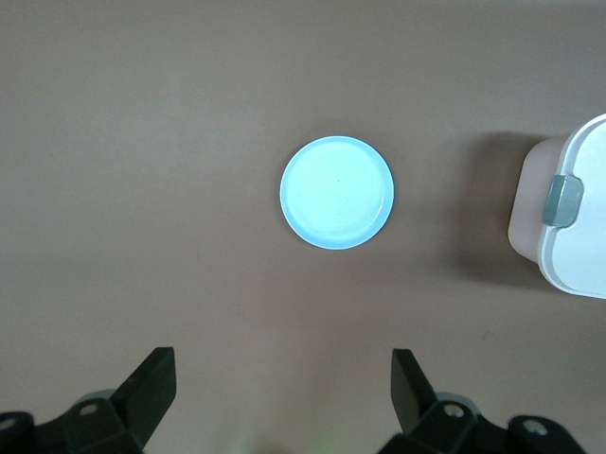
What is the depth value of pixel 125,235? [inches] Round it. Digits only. 25
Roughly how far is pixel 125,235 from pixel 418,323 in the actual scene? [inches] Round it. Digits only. 21
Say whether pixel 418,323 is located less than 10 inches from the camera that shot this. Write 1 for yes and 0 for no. 0
